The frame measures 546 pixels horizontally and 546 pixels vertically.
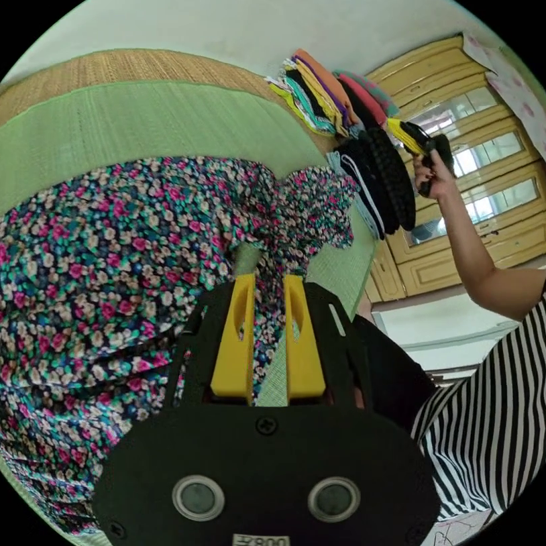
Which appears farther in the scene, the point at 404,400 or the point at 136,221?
the point at 404,400

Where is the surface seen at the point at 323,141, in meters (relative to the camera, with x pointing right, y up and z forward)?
(0.217, 0.557, 0.684)

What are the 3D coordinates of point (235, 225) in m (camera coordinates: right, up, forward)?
(-0.048, 0.063, 0.242)

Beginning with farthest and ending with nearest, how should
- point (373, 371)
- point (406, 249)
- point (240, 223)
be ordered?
point (406, 249) → point (373, 371) → point (240, 223)

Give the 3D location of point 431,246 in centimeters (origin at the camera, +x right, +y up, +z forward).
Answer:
(127.4, 23.0, 120.9)

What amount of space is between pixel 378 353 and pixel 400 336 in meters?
1.812

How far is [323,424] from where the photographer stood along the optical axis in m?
0.044

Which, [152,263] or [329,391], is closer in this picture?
[329,391]

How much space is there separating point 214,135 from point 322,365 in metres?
0.411

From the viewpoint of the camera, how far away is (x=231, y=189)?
11.19 inches

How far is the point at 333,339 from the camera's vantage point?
0.079 meters

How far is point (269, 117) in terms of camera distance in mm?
468

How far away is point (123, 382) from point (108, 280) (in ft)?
0.348

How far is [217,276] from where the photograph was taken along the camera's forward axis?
220mm

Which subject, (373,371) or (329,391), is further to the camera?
(373,371)

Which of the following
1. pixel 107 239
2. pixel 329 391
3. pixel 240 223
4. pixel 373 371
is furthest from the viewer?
pixel 373 371

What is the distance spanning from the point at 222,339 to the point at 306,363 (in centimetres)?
3.7

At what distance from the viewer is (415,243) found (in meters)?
1.283

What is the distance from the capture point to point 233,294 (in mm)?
103

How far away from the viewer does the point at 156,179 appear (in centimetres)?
21.4

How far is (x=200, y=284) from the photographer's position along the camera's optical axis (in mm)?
209

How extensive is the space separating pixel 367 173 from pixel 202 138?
56.7 centimetres

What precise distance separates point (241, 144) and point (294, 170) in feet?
0.502
